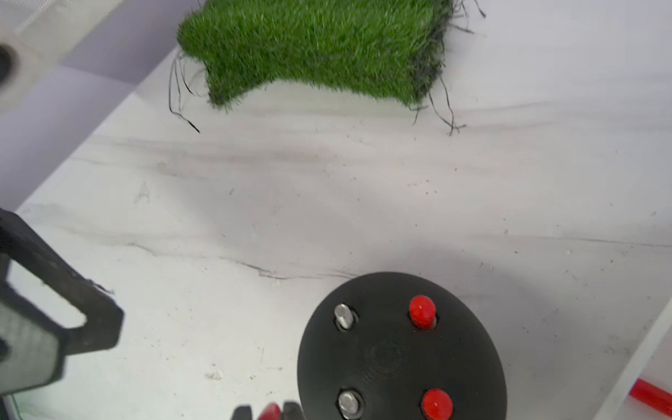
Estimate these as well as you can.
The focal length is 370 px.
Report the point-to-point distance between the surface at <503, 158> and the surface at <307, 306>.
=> around 21.4 cm
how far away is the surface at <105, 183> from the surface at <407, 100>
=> around 39.4 cm
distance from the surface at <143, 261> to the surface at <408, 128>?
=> around 31.6 cm
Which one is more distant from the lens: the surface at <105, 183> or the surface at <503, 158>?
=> the surface at <105, 183>
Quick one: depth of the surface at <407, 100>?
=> around 40.6 cm
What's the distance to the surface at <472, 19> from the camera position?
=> around 45.8 cm
